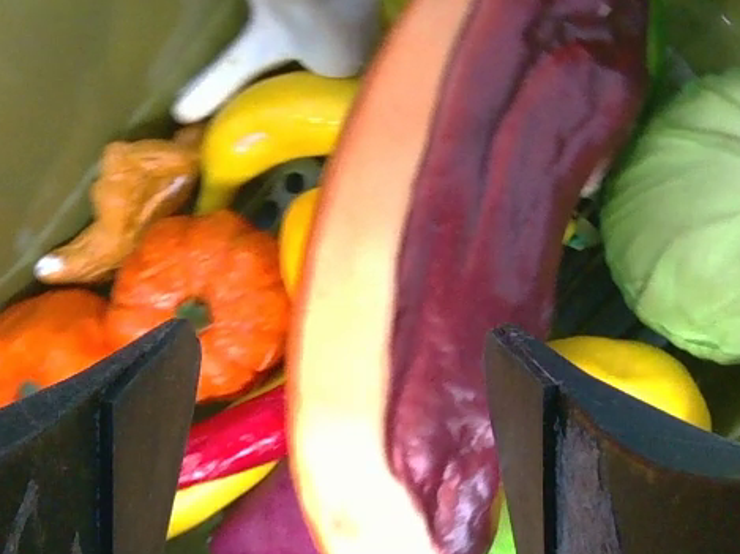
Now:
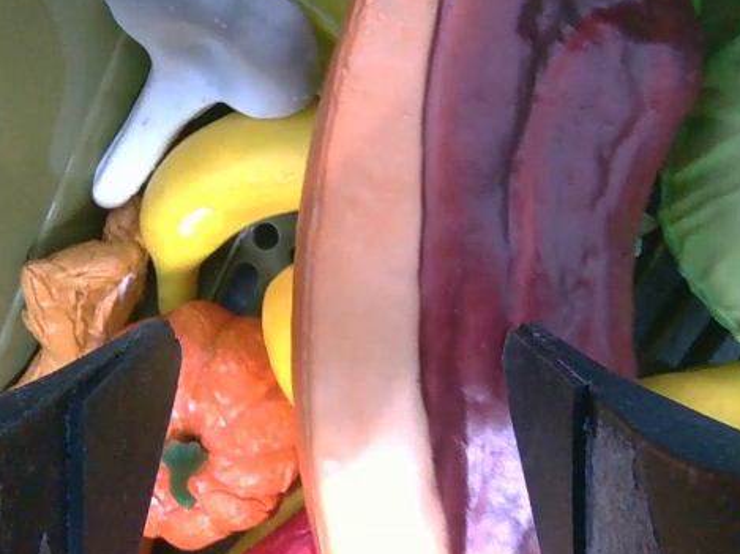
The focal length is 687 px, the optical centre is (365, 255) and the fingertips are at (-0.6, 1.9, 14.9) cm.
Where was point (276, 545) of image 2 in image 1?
[246, 406]
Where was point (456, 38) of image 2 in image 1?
[479, 33]
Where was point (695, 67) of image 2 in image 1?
[637, 96]
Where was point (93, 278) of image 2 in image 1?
[160, 165]
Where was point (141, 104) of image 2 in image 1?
[232, 48]
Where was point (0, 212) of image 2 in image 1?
[98, 103]
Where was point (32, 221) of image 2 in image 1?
[121, 114]
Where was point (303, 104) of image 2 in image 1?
[357, 69]
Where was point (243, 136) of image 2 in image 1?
[306, 86]
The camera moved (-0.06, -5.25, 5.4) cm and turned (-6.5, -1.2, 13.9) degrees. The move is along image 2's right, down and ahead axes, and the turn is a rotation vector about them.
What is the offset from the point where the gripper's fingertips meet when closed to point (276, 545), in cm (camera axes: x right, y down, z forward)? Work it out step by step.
Match in image 1: (246, 406)
Lens distortion: small
Corrected for the turn = (246, 406) rotated by (6.5, 1.2, -13.9) degrees = (292, 348)
Shift in y = 348 - 545 = -197 px
Pixels from centre = 348 - 255 = 93 px
Depth = (focal length · move down - pixels from centre · move ahead) / shift = (687 · (-5.25) - 93 · 5.4) / (-197) = (-3606.75 - 502.2) / (-197) = -4108.95 / (-197) = 20.9 cm
Right of the camera = (x - centre x) · depth / focal length = (276 - 365) · 20.9 / 687 = -2.7 cm
Down from the camera = (y - centre y) · depth / focal length = (545 - 255) · 20.9 / 687 = 8.8 cm
From the fingertips = (right, down, depth) - fingertips = (-2.7, 8.8, 20.9) - (-0.6, 1.9, 14.9) = (-2.1, 6.9, 6.0) cm
If I closed now, would that point be between the fingertips? no
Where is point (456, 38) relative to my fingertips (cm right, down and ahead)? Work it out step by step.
Match in image 1: (479, 33)
Lens distortion: small
Corrected for the turn = (479, 33) rotated by (6.5, 1.2, -13.9) degrees = (430, -81)
Shift in y = -81 - 38 = -119 px
Pixels from centre = -81 - 255 = -336 px
Depth = (focal length · move down - pixels from centre · move ahead) / shift = (687 · (-5.25) - (-336) · 5.4) / (-119) = (-3606.75 - (-1814.4)) / (-119) = -1792.35 / (-119) = 15.1 cm
Right of the camera = (x - centre x) · depth / focal length = (456 - 365) · 15.1 / 687 = 2.0 cm
Down from the camera = (y - centre y) · depth / focal length = (38 - 255) · 15.1 / 687 = -4.8 cm
From the fingertips = (right, down, depth) - fingertips = (2.0, -4.8, 15.1) - (-0.6, 1.9, 14.9) = (2.6, -6.7, 0.2) cm
If I closed now, would that point be between the fingertips? no
